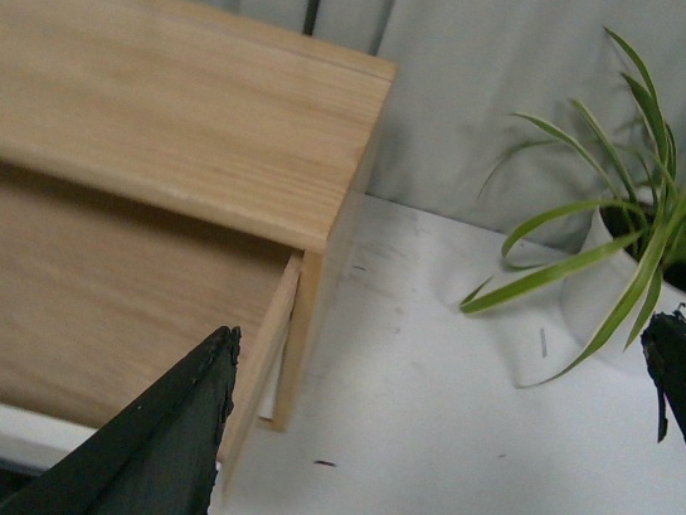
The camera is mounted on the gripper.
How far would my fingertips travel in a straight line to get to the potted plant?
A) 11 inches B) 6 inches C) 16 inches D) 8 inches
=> C)
